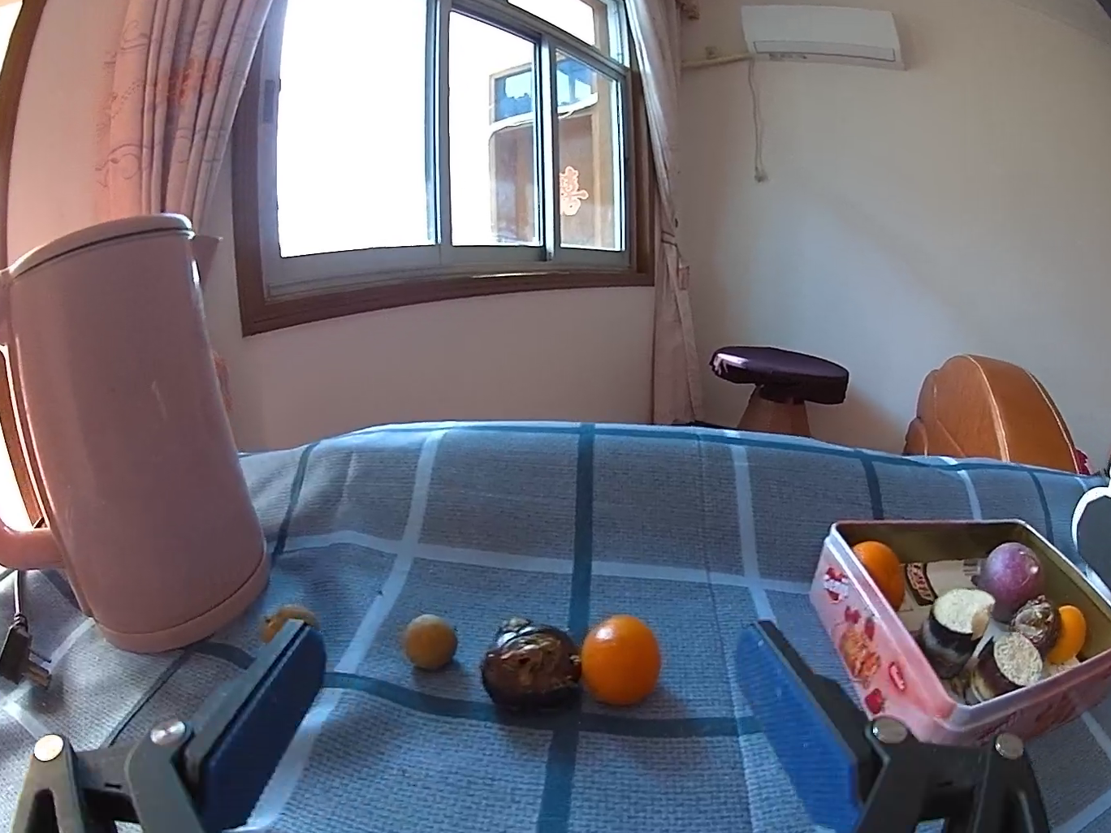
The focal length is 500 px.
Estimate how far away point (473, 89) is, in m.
1.21
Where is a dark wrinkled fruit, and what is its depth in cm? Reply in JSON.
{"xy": [530, 666], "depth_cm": 19.4}
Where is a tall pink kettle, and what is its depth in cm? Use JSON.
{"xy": [151, 528], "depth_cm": 20.4}
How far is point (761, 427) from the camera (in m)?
1.88
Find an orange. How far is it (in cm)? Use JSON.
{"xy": [620, 652], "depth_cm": 19.4}
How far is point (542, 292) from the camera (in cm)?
157.9
